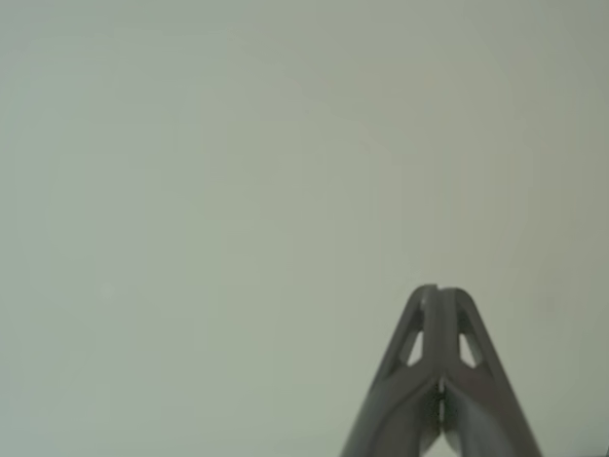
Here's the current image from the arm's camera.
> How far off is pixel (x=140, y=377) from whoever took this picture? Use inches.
32.3 in
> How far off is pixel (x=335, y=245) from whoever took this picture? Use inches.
27.2 in
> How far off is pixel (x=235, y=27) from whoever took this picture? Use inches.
23.4 in
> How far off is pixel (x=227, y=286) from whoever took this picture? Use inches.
28.9 in
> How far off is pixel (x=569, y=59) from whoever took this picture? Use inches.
21.6 in
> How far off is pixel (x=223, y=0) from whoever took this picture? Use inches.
23.0 in
